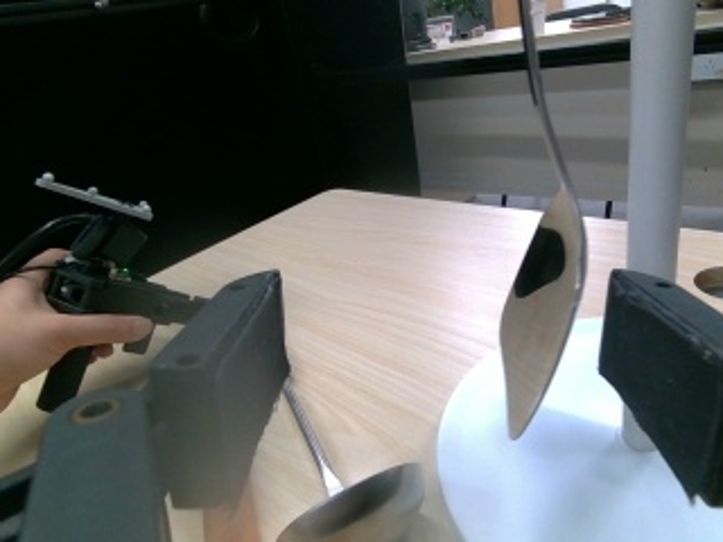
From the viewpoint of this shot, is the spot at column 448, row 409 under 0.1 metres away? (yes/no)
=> No.
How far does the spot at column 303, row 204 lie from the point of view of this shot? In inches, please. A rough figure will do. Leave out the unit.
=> 28
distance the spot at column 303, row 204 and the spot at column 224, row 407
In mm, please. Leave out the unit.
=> 659
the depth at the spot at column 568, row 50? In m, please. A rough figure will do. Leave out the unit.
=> 0.97
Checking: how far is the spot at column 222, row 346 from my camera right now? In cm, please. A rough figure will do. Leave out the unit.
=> 7
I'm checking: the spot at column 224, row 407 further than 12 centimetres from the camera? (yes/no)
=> No.
